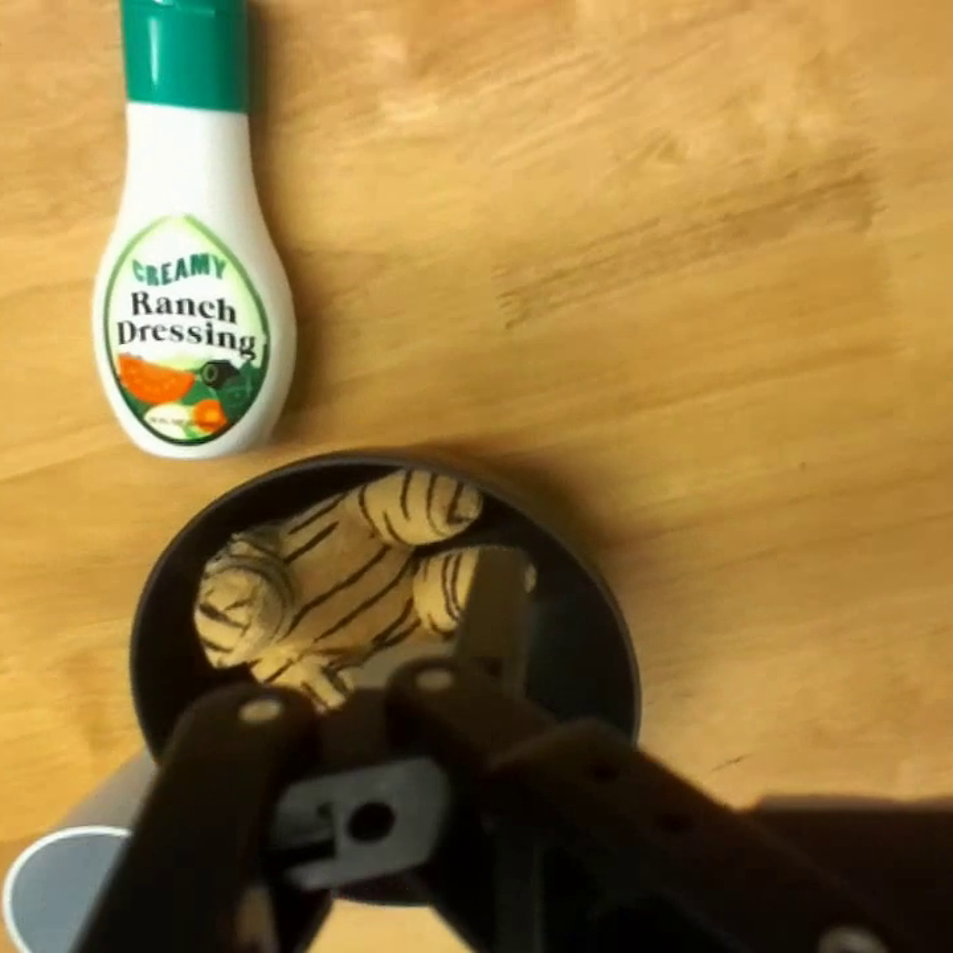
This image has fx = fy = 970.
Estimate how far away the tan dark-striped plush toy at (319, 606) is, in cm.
32.2
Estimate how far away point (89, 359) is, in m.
0.36
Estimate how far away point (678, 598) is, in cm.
38.3
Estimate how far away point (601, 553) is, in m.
0.38
